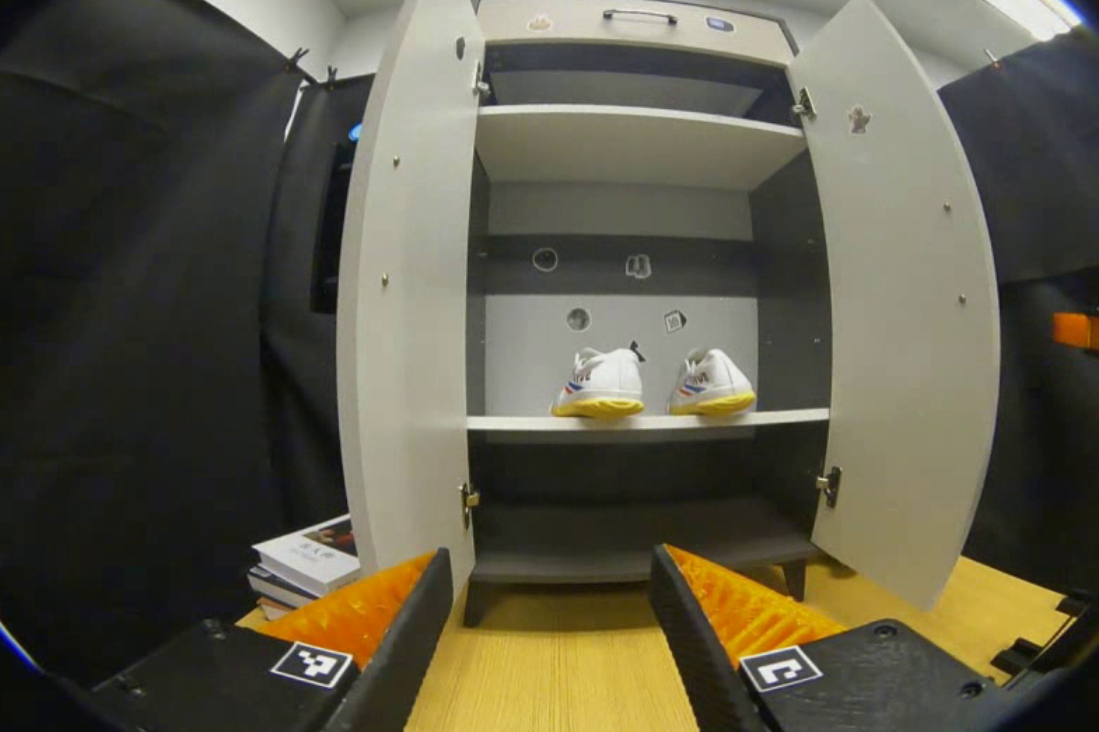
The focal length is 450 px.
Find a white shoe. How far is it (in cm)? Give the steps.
Location: (601, 393)
Opposite edges: (566, 384), (640, 382)
Span in pixels = sqrt((640 - 566)**2 + (384 - 382)**2) = 74 px
Real span ~ 7.5 cm
Distance = focal length * real span / span in pixels = 450 * 7.5 / 74 = 45.6 cm
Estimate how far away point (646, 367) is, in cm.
61.0
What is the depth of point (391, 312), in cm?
28.2
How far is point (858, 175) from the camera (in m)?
0.39
